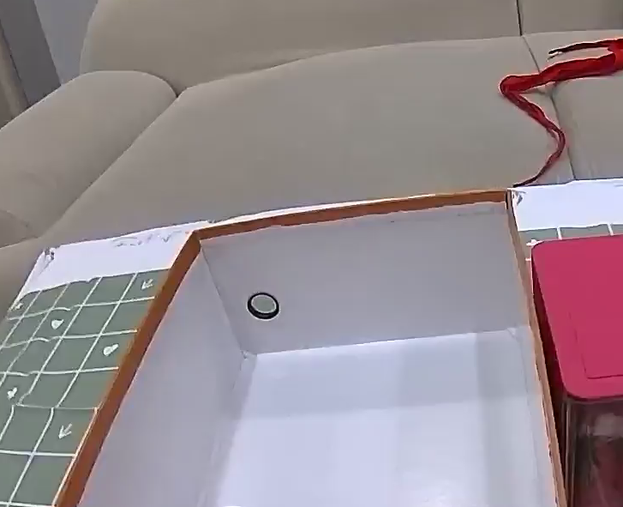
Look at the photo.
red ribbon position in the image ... (573, 66)
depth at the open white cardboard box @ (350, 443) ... 15.4 in
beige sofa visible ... yes
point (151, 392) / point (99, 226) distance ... 21.1 in
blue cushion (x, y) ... not in frame
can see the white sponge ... no
